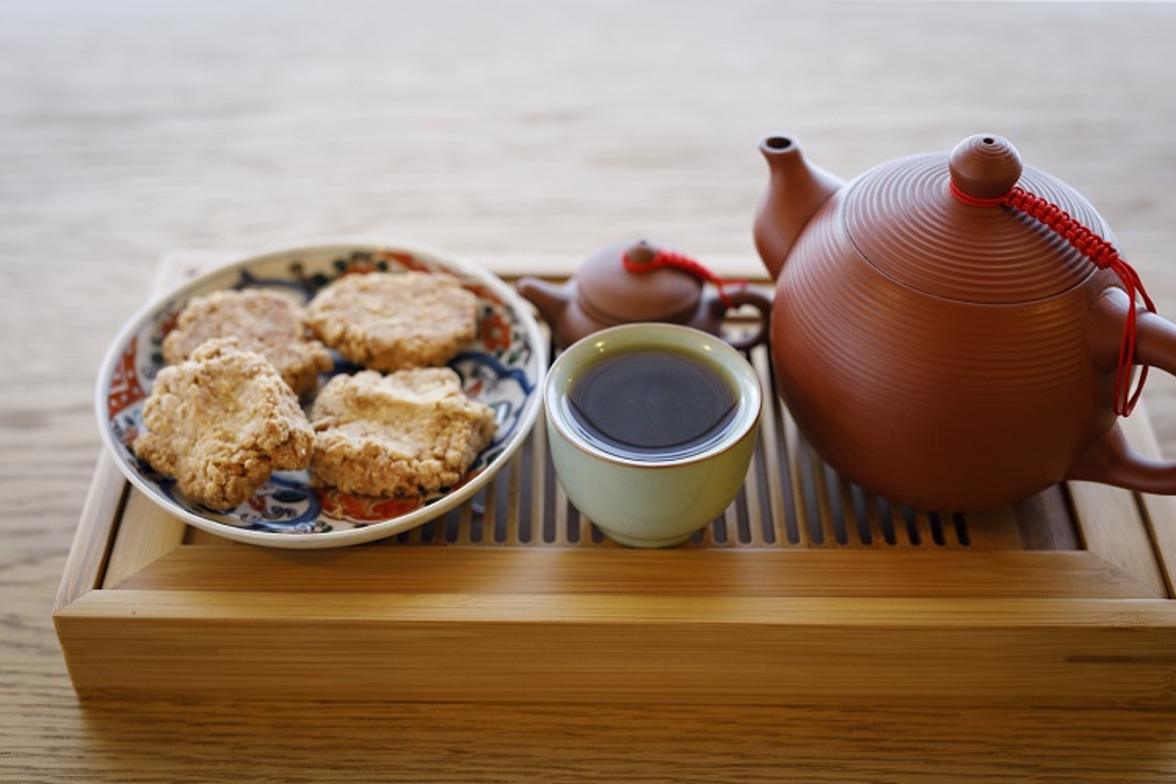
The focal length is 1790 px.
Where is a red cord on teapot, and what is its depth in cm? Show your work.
Pixel: (1099, 261)
Edge pixels: (1015, 185), (1146, 377)
Apparent size = √((1146 - 1015)² + (377 - 185)²) = 232 px
Physical size ≈ 6.6 cm
Depth = focal length · physical size / apparent size = 1790 · 6.6 / 232 = 50.9 cm
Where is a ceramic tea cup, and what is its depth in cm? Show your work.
Pixel: (651, 428)
Edge pixels: (649, 546), (654, 323)
Apparent size = √((654 - 649)² + (546 - 323)²) = 223 px
Physical size ≈ 6.6 cm
Depth = focal length · physical size / apparent size = 1790 · 6.6 / 223 = 53.0 cm
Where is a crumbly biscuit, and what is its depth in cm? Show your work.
Pixel: (397, 431)
Edge pixels: (315, 439), (494, 424)
Apparent size = √((494 - 315)² + (439 - 424)²) = 180 px
Physical size ≈ 5.6 cm
Depth = focal length · physical size / apparent size = 1790 · 5.6 / 180 = 55.7 cm
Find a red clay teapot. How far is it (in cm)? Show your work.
Pixel: (642, 294)
Edge pixels: (516, 287), (770, 300)
Apparent size = √((770 - 516)² + (300 - 287)²) = 254 px
Physical size ≈ 8.3 cm
Depth = focal length · physical size / apparent size = 1790 · 8.3 / 254 = 58.5 cm
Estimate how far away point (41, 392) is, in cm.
65.1
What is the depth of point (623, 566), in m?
0.540
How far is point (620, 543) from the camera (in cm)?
55.1
